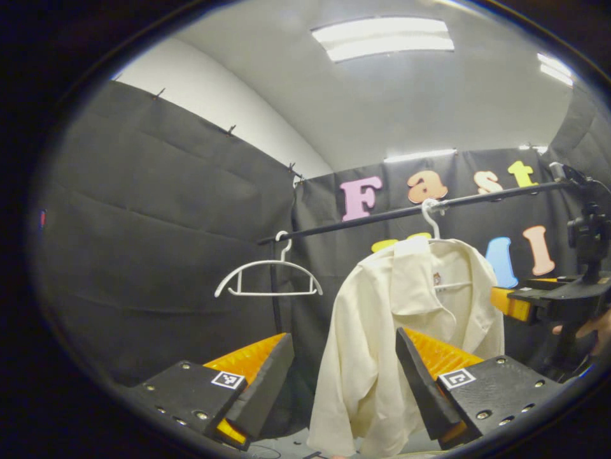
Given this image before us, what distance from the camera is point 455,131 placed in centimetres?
186.1

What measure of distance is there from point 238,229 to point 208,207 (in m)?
0.220

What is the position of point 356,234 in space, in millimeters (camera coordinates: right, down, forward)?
(288, 35, 1122)

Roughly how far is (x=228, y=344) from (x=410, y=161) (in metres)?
1.627

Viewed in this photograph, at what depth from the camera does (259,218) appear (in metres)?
1.219

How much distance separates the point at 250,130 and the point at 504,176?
1953mm

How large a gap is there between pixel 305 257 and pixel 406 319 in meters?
0.957

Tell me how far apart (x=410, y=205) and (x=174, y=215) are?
4.029 feet

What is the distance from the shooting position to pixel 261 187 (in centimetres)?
131.4

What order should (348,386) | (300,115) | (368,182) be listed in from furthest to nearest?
(300,115) → (368,182) → (348,386)

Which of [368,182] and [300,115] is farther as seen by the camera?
[300,115]

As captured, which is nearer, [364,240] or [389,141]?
[364,240]

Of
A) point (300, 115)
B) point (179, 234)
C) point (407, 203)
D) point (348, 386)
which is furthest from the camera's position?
point (300, 115)

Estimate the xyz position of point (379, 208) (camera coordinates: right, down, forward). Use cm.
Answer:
(43.4, -14.6, 114.9)

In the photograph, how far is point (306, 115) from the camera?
6.979ft

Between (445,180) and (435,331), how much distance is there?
1.098 meters

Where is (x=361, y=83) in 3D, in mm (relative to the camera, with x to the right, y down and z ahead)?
(499, -1774, 1588)

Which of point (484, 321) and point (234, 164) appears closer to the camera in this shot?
point (484, 321)

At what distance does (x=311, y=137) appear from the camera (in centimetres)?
252.0

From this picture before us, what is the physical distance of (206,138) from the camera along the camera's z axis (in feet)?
3.322

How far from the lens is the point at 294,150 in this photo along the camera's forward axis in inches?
84.22

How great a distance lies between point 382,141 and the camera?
7.953ft

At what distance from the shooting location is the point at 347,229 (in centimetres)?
116.9
